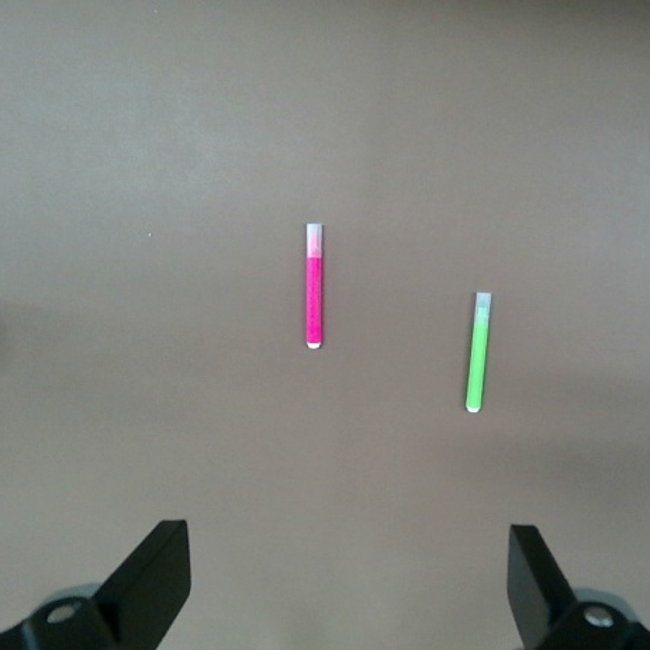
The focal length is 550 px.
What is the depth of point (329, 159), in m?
0.57
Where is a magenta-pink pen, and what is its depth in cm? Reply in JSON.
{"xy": [313, 231], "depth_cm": 57.7}
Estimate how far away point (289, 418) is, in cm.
61.6
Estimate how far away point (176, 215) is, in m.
0.58
